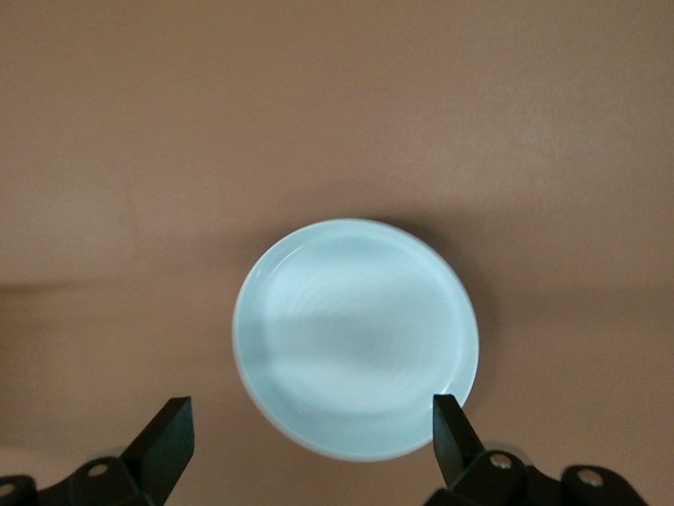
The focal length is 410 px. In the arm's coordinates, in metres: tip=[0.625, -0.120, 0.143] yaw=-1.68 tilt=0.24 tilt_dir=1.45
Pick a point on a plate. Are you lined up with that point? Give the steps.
Plate: pixel (356, 327)
Going straight down, the gripper lands at: (372, 308)
Error right in the image ≈ -0.013 m
Error up in the image ≈ -0.016 m
Image right, in the arm's axes = (cos(yaw), sin(yaw)) = (cos(-1.68), sin(-1.68)) = (-0.109, -0.994)
Image up, in the arm's axes = (-sin(yaw), cos(yaw)) = (0.994, -0.109)
Move = error right × image right + error up × image up = -0.013 × (-0.109, -0.994) + (-0.016) × (0.994, -0.109) = (-0.014, 0.015) m
Goal = tip + move = (0.625, -0.120) + (-0.014, 0.015) = (0.611, -0.105) m
Length of the move = √((-0.014)² + 0.015²) = 0.021 m
Lined up (within 0.02 m)? 0.021 ≥ 0.02, so no
